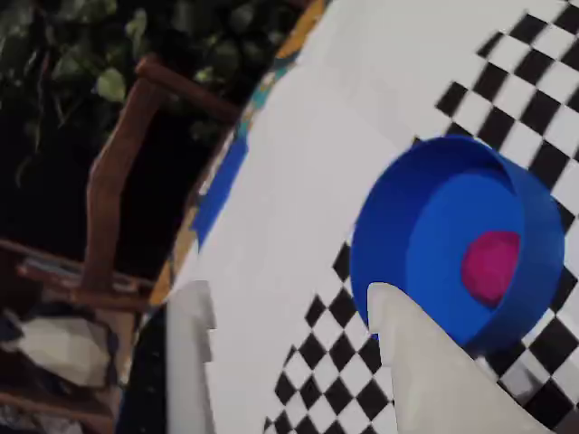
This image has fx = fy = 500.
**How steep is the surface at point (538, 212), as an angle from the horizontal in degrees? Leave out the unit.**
90

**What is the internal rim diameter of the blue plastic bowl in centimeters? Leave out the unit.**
9.8

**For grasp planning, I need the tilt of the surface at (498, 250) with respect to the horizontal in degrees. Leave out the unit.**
24

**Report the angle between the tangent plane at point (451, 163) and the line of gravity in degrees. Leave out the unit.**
1

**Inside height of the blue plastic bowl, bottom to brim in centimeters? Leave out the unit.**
3.9

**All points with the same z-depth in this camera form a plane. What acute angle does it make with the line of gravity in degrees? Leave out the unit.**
32

